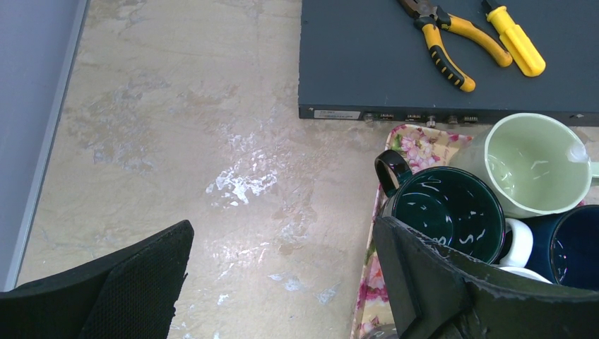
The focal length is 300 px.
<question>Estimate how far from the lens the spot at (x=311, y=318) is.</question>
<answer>12.0 in</answer>
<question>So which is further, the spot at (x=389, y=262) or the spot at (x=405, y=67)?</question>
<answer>the spot at (x=405, y=67)</answer>
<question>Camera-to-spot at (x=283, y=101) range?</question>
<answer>14.2 in</answer>
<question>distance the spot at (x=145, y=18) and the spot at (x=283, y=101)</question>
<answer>8.5 in</answer>
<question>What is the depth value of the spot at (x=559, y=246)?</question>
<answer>11.7 in</answer>
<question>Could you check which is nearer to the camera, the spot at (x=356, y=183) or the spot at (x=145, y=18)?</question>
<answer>the spot at (x=356, y=183)</answer>
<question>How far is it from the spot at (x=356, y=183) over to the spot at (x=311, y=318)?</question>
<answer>5.8 in</answer>
